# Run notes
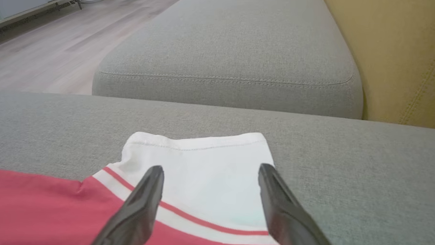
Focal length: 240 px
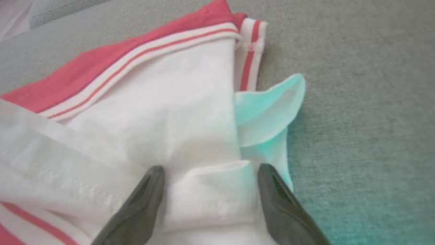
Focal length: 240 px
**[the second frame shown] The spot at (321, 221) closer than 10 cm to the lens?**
yes

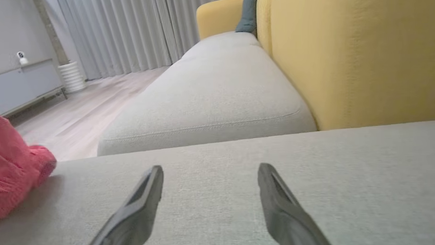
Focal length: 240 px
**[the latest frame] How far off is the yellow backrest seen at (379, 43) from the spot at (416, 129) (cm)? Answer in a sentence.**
The spot at (416, 129) and the yellow backrest seen at (379, 43) sit about 16.0 cm from each other.

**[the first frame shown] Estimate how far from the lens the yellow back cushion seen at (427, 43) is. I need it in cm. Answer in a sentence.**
The picture puts the yellow back cushion seen at (427, 43) at a depth of 32.3 cm.

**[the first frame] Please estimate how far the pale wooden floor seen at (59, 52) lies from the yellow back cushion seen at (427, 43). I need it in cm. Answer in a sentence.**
The direct distance between the pale wooden floor seen at (59, 52) and the yellow back cushion seen at (427, 43) works out to 191.3 cm.

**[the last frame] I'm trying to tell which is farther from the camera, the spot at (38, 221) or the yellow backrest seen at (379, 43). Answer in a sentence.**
Of the two, the spot at (38, 221) and the yellow backrest seen at (379, 43), the farther is the yellow backrest seen at (379, 43).

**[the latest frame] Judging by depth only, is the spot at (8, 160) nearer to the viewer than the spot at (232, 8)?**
yes

